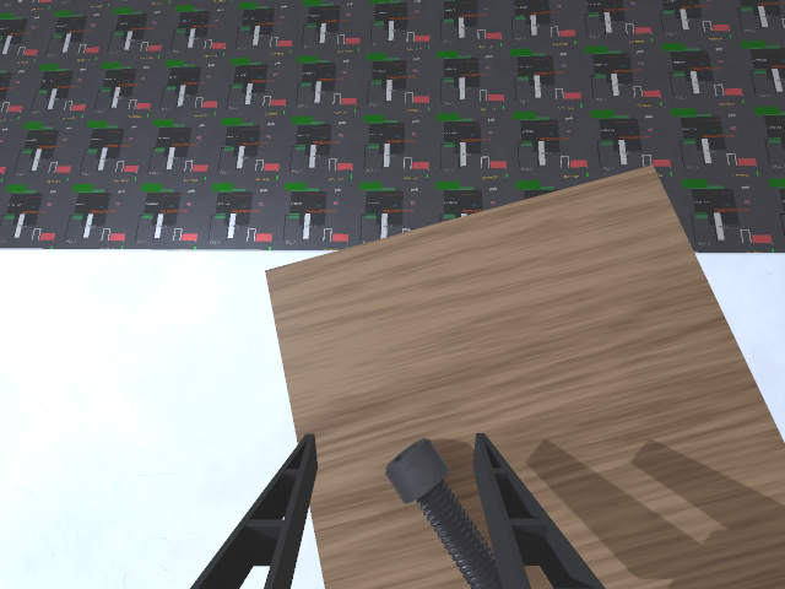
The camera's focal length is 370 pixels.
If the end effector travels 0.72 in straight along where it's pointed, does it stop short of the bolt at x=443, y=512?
yes

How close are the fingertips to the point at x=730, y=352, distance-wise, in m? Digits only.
0.221

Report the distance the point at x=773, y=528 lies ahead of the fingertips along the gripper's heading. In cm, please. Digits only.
3.4

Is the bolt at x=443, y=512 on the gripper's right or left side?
right

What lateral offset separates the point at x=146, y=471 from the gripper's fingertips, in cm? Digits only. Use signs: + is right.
-15.4

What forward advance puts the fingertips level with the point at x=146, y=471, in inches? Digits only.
2.7

